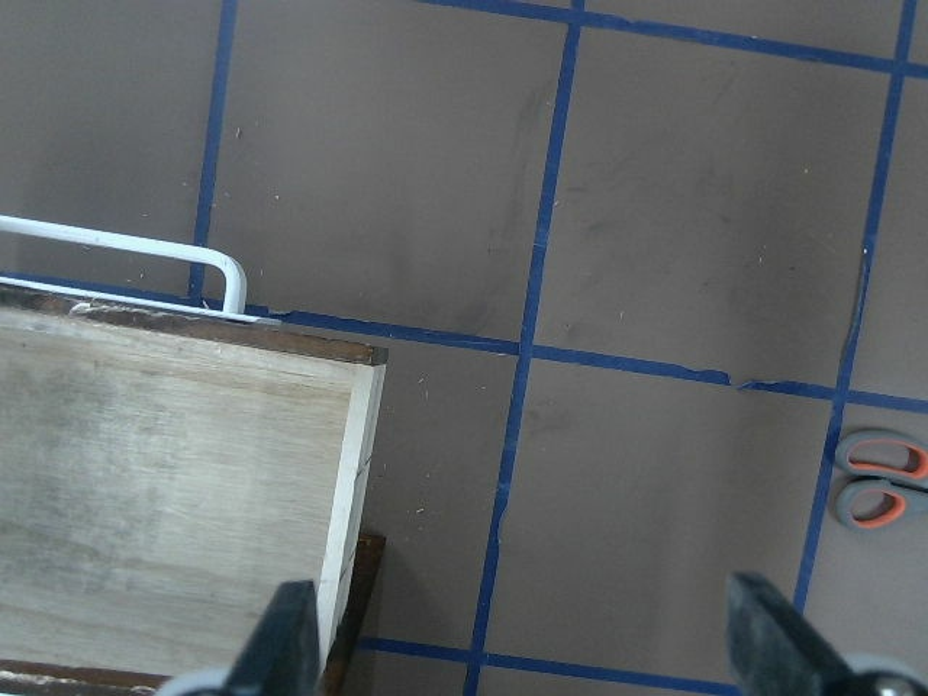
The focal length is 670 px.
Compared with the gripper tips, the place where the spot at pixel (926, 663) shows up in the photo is lower.
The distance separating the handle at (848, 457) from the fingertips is 440 mm.
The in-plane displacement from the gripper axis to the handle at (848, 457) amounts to 271 mm to the right and 58 mm down.
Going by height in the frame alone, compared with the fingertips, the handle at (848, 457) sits higher.
